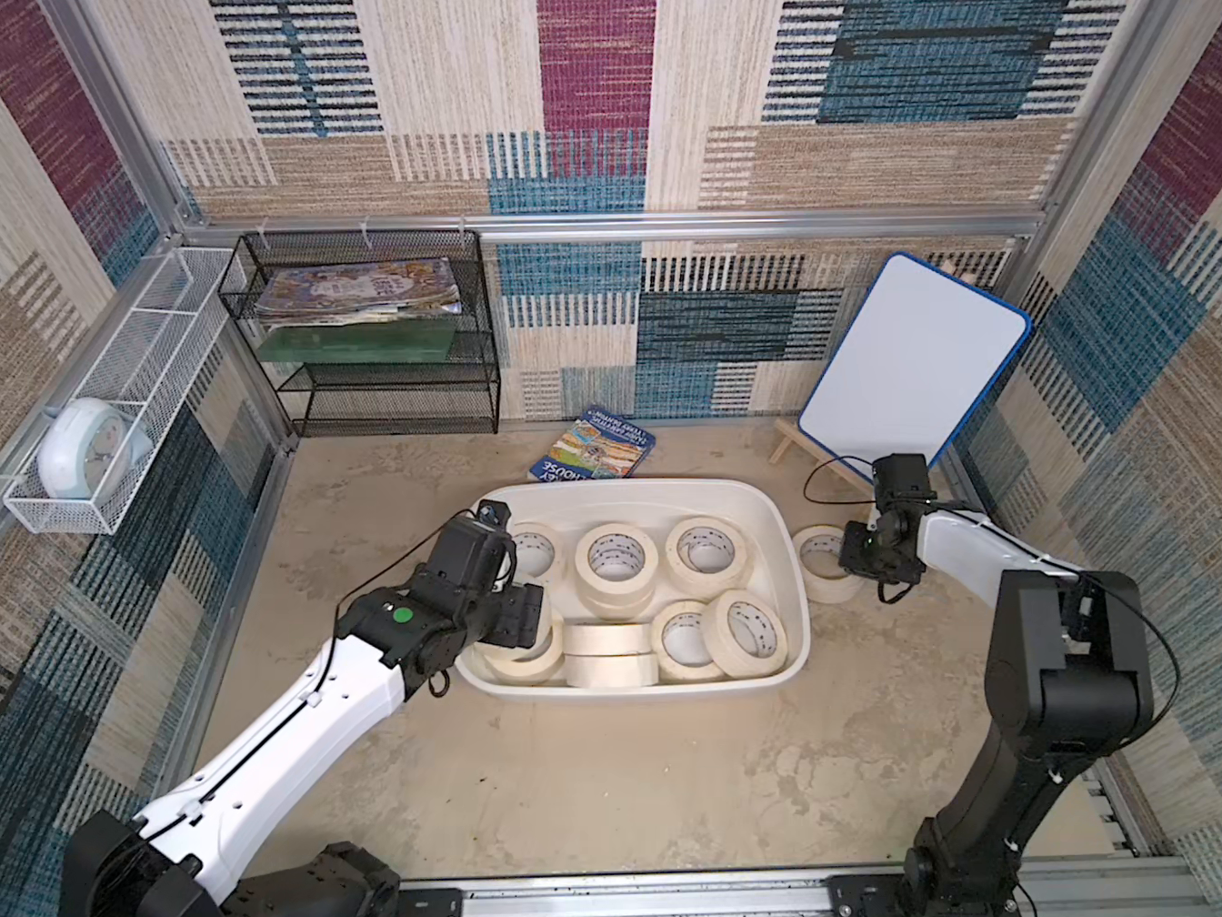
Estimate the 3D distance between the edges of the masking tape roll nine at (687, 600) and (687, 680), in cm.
11.3
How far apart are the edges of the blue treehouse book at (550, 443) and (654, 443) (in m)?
0.178
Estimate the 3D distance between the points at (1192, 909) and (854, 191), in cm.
95.0
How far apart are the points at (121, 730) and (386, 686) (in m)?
0.537
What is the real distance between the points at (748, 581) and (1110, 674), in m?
0.515
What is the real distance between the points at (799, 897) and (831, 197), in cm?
89.2
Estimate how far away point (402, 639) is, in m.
0.537
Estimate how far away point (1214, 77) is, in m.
0.727
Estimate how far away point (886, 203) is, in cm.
96.9
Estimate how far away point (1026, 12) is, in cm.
79.0
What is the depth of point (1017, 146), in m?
0.914
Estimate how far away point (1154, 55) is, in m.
0.800
